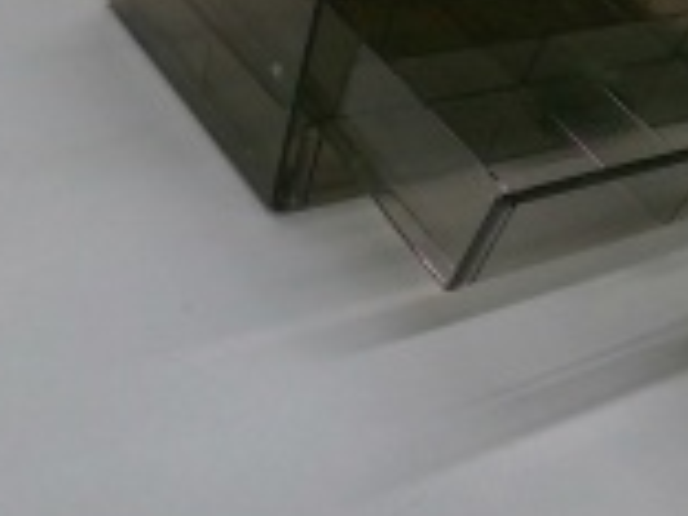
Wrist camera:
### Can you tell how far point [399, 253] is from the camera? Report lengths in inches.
Estimated at 11.5 inches.

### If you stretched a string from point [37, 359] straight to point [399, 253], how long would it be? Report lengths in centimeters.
It comes to 11.5 centimeters.

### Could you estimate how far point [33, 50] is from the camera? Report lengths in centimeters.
About 32.9 centimeters from the camera.

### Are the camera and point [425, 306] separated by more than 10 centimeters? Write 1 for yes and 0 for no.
1

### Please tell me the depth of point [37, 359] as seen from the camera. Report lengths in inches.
Roughly 9.0 inches.

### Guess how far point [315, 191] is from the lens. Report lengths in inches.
Somewhere near 11.7 inches.

